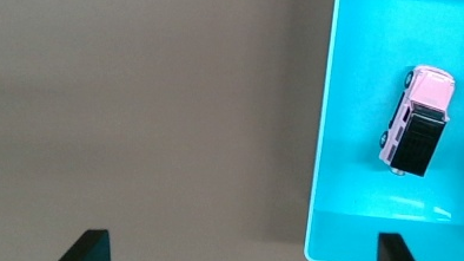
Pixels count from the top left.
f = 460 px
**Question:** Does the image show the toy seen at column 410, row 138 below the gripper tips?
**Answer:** no

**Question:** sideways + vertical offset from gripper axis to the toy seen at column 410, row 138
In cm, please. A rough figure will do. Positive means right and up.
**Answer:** [+16, -5]

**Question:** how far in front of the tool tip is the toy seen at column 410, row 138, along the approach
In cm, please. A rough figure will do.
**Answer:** 35

